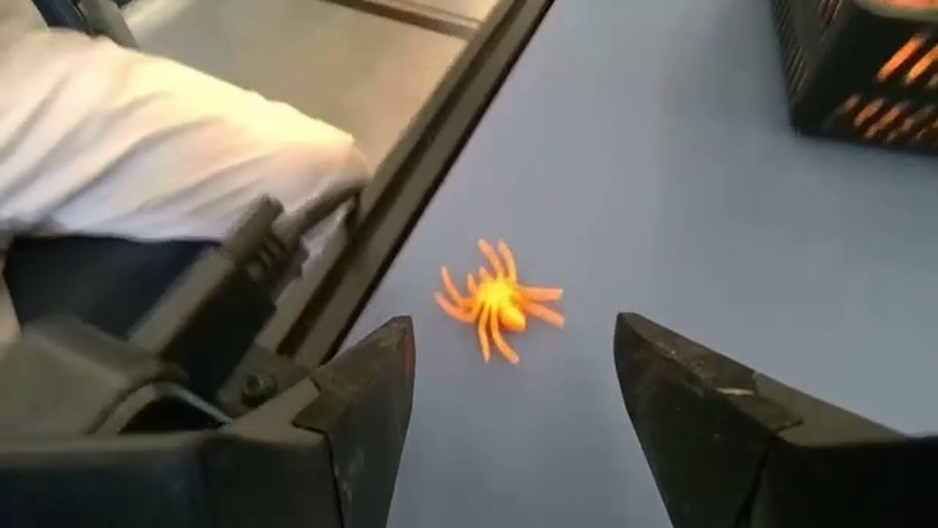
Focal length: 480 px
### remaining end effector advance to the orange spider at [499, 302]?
Close to 2.7 centimeters.

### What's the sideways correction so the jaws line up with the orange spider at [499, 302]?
Looks like 0.2 centimeters to the left.

